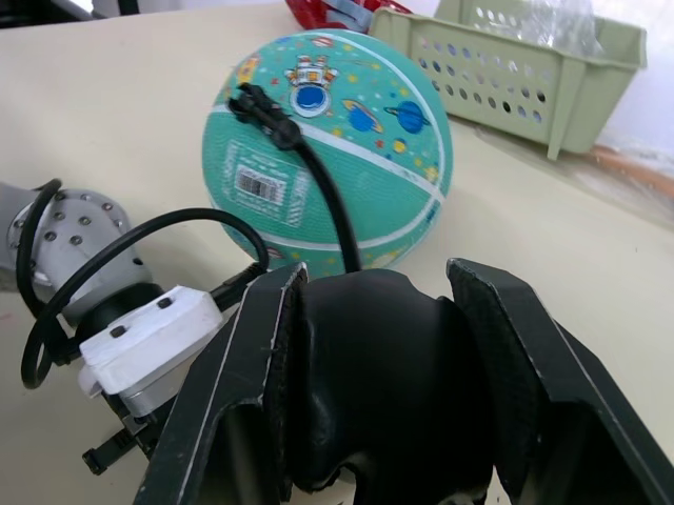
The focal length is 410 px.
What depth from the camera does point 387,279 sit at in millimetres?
86

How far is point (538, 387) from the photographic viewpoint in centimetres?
5.7

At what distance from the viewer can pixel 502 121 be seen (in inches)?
19.25

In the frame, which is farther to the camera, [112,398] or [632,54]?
[632,54]

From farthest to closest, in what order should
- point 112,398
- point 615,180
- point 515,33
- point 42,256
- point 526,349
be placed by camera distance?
point 515,33
point 615,180
point 42,256
point 112,398
point 526,349

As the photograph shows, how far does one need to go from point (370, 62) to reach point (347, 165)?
6.5 cm

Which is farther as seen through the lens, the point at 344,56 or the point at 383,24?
the point at 383,24

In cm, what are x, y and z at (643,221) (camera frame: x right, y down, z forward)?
(31.4, -2.7, 41.7)

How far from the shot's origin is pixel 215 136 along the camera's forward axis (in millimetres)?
244

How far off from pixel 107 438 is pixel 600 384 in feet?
0.772

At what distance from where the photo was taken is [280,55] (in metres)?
0.238

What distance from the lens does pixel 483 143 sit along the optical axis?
49.5cm

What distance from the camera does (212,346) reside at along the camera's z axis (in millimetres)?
64

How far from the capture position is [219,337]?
0.215ft

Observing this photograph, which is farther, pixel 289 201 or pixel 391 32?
pixel 391 32

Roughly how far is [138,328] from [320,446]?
0.123 meters

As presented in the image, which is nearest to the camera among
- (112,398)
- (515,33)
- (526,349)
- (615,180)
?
(526,349)

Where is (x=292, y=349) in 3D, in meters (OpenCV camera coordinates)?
(-0.008, 0.018, 0.074)

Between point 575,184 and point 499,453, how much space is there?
1.514ft

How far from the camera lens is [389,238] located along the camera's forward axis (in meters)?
0.244

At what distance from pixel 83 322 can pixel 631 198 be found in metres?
0.516

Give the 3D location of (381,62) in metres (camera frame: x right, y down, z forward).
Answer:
(0.025, -0.107, 0.236)
